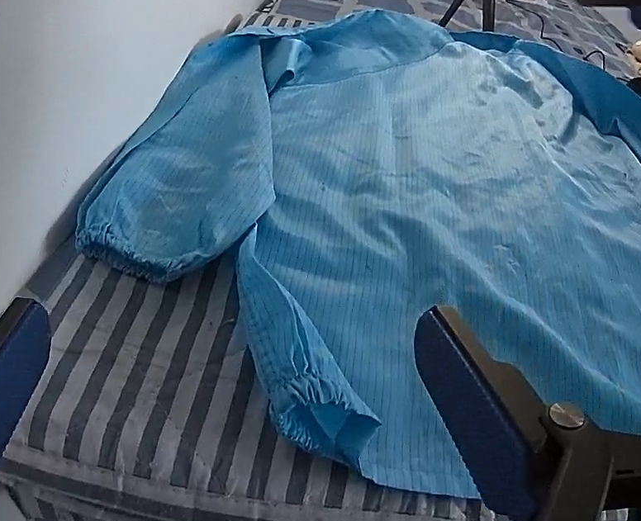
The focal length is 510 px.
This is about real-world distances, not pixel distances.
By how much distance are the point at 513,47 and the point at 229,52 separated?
52.4 centimetres

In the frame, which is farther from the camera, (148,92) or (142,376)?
(148,92)

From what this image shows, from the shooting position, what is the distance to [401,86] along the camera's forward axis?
67.5 centimetres

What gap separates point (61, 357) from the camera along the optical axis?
0.31m

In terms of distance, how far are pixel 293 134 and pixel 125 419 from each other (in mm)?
357

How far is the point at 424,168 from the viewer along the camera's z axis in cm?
54.1

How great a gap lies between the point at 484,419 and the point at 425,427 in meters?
0.26

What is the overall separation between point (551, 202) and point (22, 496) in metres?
0.57

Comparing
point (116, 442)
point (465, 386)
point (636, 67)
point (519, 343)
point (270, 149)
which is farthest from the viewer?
point (636, 67)

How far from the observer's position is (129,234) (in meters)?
0.39

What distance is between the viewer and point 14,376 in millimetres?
88

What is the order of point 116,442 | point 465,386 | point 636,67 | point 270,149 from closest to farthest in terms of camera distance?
point 465,386, point 116,442, point 270,149, point 636,67

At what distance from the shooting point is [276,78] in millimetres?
605

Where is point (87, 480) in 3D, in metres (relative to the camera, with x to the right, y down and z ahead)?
(-0.135, 0.143, 0.269)

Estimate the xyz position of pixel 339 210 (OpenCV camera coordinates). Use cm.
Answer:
(1.8, -4.6, 47.2)

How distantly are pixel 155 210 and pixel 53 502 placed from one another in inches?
10.24

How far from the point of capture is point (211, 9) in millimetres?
648

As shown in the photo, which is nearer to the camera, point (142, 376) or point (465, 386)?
point (465, 386)

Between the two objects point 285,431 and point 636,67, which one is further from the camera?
point 636,67

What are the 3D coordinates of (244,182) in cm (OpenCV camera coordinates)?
(-6.7, -6.8, 43.8)

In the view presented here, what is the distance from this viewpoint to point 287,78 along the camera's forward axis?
616 millimetres

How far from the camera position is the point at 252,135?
0.50m

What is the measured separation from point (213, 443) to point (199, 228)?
177mm
